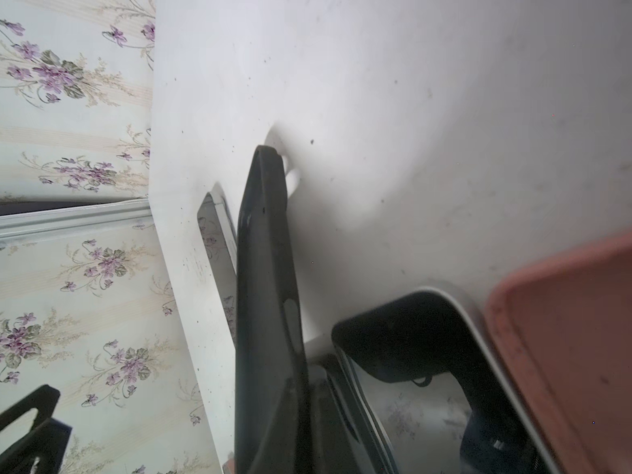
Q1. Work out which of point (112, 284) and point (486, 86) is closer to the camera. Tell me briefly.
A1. Should be point (486, 86).

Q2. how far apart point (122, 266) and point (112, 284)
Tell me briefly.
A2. Looks like 4.2 centimetres.

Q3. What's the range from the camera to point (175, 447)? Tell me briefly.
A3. 54.7 centimetres, roughly.

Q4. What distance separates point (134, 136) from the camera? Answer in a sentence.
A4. That's 47.8 centimetres.

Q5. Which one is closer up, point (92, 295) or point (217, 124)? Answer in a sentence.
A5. Point (217, 124) is nearer the lens.

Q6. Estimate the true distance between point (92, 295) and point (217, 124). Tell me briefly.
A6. Approximately 56.8 centimetres.

